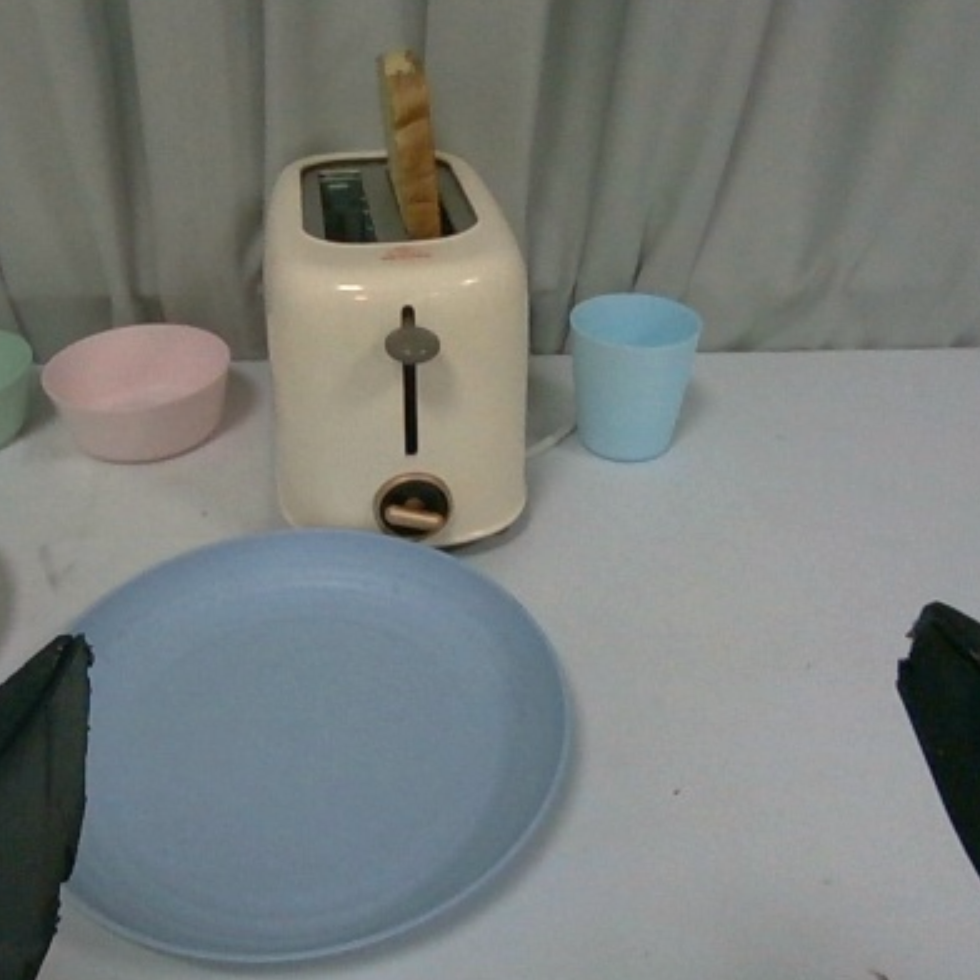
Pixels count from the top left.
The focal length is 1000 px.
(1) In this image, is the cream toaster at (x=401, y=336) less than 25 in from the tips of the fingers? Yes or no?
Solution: yes
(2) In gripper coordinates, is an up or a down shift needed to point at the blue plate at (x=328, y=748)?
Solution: down
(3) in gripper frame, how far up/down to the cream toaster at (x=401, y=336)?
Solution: 4.8 in down
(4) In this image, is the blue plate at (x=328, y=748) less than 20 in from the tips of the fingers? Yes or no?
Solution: yes
